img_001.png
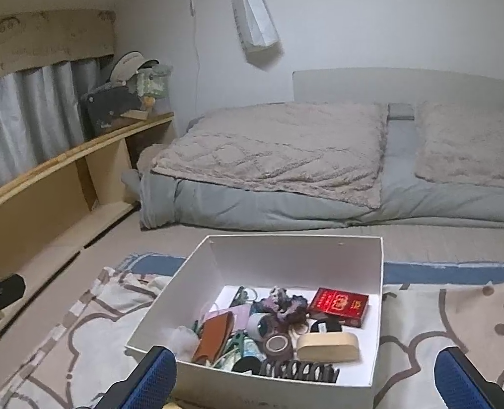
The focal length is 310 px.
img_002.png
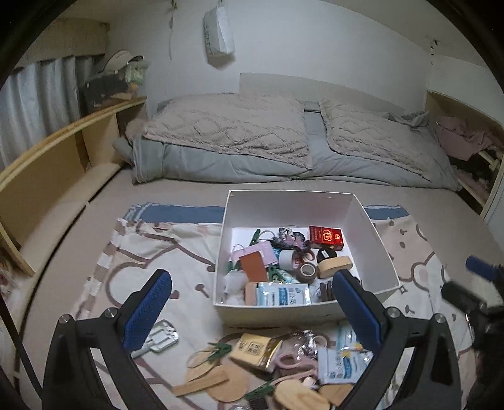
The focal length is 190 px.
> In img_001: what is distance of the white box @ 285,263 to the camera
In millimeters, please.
approx. 517 millimetres
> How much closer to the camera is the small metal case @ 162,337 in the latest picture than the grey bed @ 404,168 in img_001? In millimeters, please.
513 millimetres
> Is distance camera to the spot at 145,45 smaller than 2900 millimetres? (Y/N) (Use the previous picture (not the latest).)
Y
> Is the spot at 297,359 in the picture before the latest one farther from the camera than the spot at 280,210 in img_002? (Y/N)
N
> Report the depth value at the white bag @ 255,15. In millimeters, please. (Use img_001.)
approx. 976 millimetres
